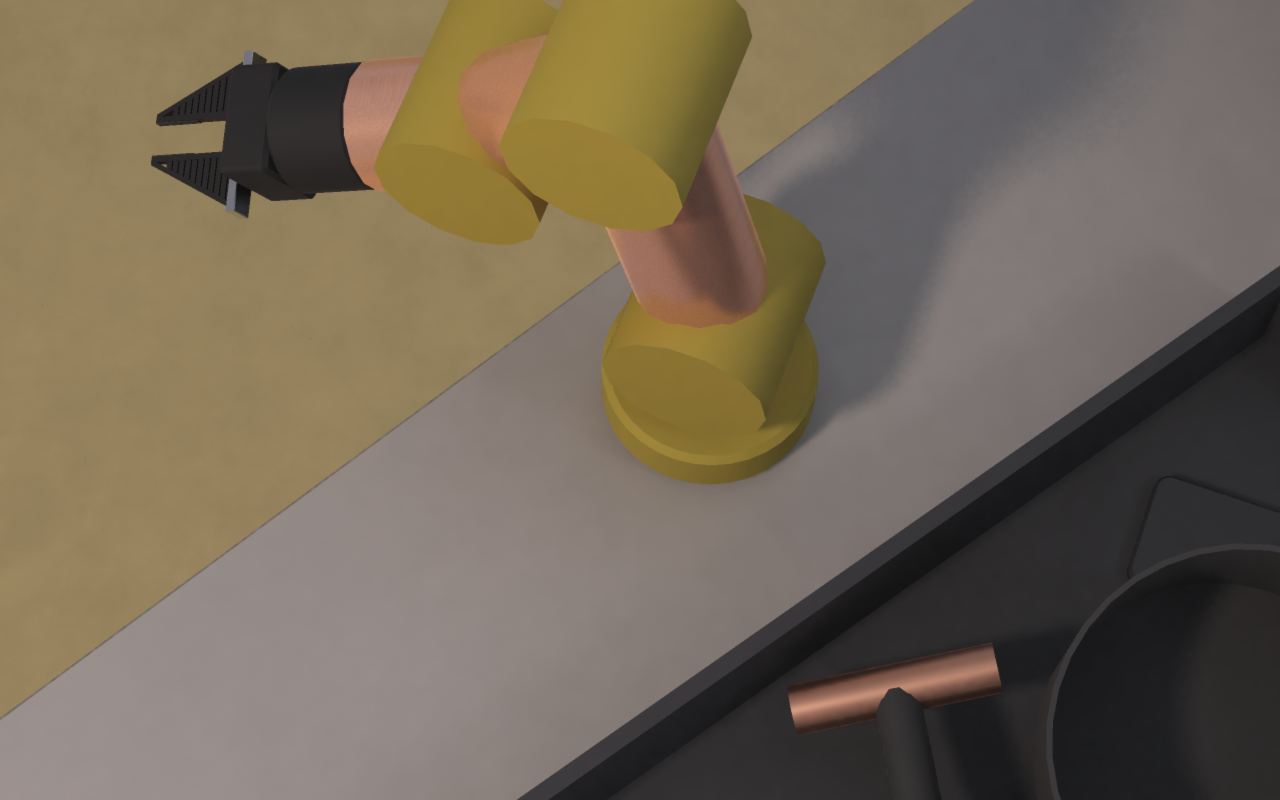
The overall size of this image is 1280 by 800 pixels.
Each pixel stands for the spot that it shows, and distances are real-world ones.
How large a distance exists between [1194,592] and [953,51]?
0.398m

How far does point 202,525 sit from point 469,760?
0.934 m

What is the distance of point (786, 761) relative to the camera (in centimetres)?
159.0

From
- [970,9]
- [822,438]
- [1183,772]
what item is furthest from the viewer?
[970,9]

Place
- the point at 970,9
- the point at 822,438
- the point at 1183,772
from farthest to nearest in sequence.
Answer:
the point at 970,9
the point at 822,438
the point at 1183,772

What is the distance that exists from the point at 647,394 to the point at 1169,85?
408 millimetres

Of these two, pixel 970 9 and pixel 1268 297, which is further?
pixel 970 9

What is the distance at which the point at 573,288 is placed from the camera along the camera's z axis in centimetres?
257.8

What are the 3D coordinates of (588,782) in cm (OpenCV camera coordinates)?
(-2.7, 19.9, 152.7)

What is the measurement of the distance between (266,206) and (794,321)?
3.657 feet

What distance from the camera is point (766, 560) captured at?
5.388 feet

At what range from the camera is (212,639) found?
5.306 feet

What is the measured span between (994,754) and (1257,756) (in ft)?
0.462

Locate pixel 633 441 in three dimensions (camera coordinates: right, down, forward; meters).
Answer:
(-0.004, 0.023, 1.647)

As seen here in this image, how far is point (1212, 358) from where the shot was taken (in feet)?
5.472

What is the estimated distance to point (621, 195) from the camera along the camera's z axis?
1.408 meters

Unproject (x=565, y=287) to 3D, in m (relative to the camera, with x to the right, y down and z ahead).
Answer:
(-0.065, -0.099, 2.578)

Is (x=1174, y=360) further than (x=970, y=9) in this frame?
No

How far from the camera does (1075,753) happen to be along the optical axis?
155.0 centimetres

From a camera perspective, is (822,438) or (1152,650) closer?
(1152,650)

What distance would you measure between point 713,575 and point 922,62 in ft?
1.176

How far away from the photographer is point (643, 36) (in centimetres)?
138.2

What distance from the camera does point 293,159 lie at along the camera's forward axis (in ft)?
5.192
